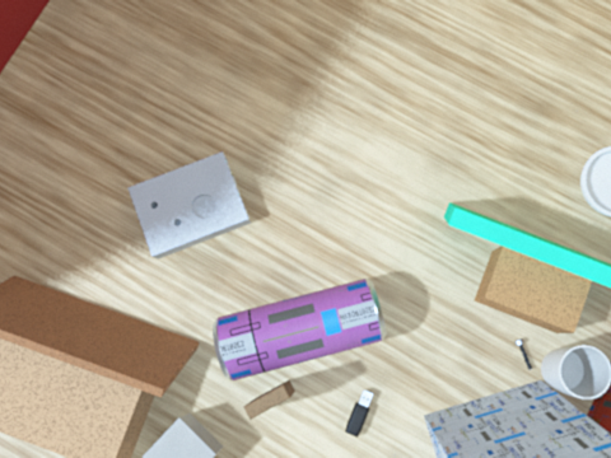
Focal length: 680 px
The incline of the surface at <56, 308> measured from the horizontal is 62°.
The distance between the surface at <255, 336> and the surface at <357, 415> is 111 mm.
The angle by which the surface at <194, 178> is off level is 0°.
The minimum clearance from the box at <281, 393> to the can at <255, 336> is 11 mm.
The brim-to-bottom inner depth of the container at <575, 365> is 51 mm.
